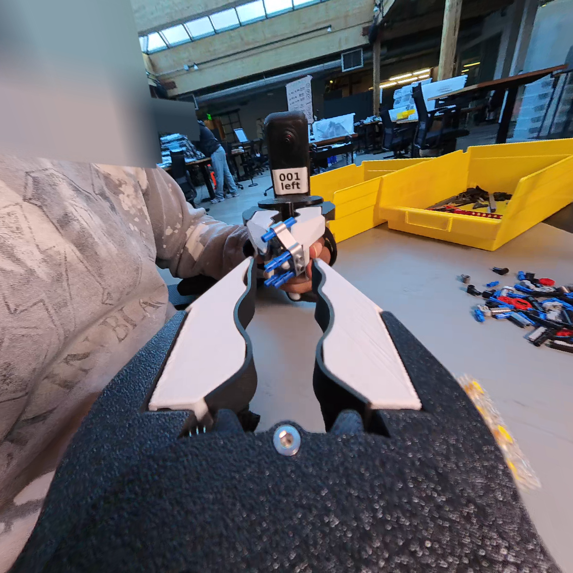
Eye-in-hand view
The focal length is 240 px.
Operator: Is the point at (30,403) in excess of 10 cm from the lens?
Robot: Yes.
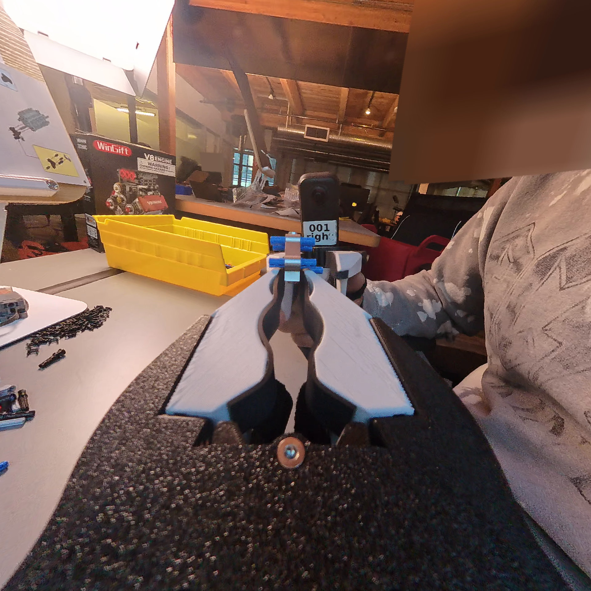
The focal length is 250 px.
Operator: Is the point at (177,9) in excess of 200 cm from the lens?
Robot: Yes.
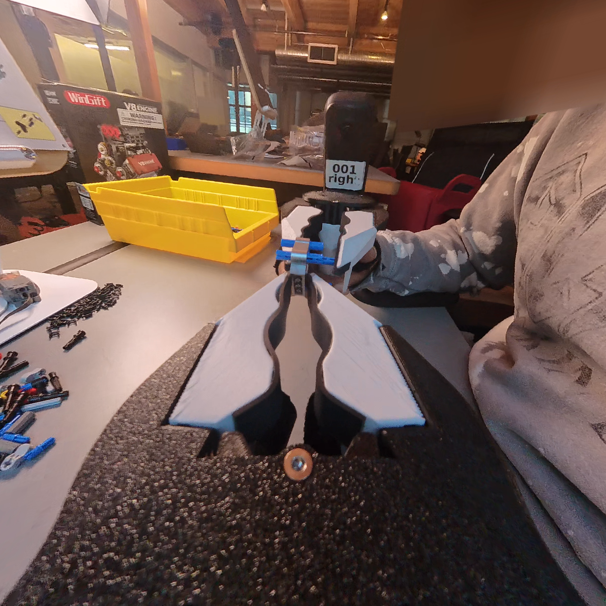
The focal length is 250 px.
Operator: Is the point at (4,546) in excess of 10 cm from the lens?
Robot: Yes.
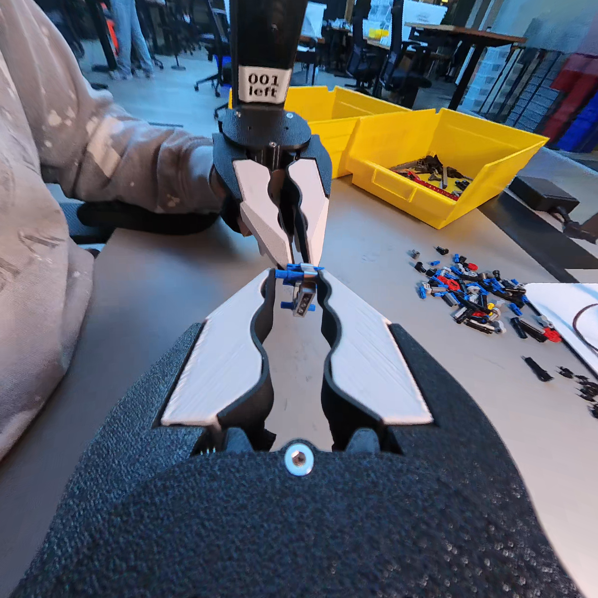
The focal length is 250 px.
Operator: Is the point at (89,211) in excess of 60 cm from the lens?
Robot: No.
